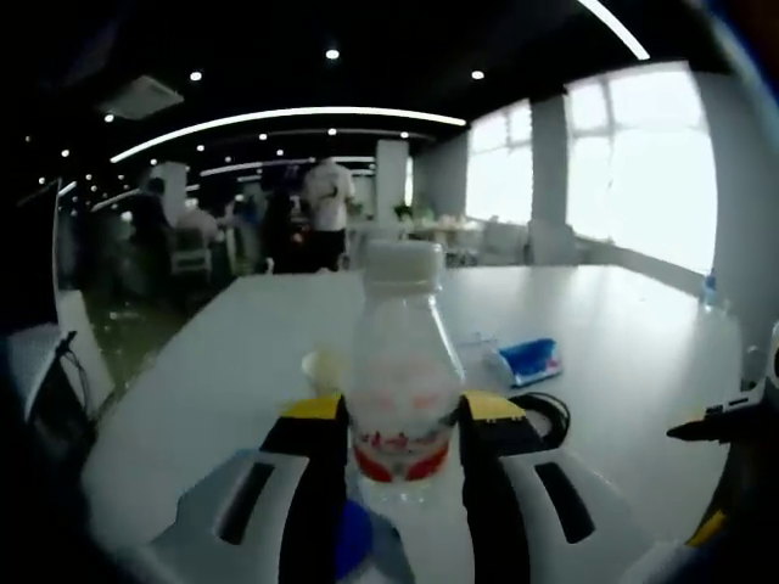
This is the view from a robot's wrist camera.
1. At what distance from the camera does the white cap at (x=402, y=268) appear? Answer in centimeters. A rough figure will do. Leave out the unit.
9
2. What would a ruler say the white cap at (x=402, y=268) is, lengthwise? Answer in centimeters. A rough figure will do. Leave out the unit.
3
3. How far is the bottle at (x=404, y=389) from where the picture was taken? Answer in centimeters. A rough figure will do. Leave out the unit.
9
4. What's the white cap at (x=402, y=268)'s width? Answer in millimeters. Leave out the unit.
19
